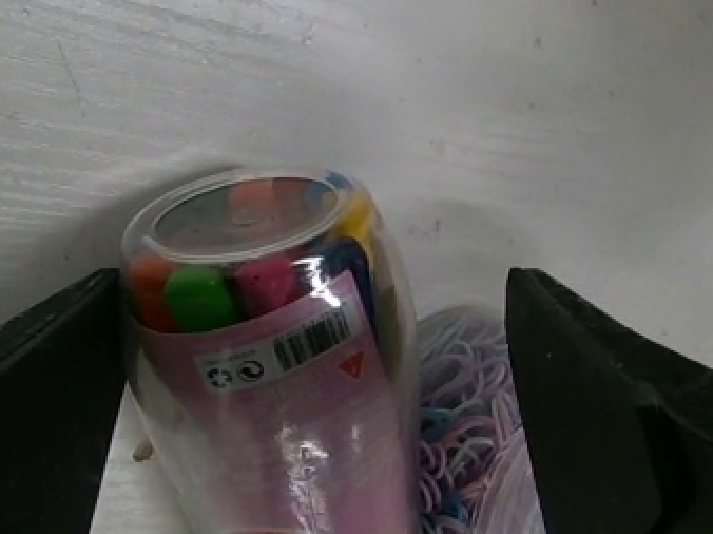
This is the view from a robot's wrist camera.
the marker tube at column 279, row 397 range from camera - 130 mm
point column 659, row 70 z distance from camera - 222 mm
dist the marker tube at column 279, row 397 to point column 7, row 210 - 56 mm
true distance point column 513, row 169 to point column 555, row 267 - 32 mm
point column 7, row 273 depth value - 141 mm
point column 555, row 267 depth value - 218 mm
